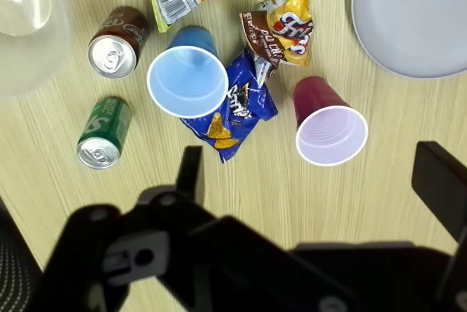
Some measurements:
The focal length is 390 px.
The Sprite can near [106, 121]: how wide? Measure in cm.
5.4 centimetres
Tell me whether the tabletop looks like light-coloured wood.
Yes, it does.
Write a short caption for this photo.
Cups, drink cans and snack bags lie on a light wooden table beneath a robot gripper.
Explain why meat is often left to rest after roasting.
Resting lets the juices settle back through the meat so that less runs out when it is cut.
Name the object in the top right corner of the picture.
A light grey plate
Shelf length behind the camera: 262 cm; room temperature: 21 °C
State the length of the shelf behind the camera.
The shelf behind the camera is 262 cm long.
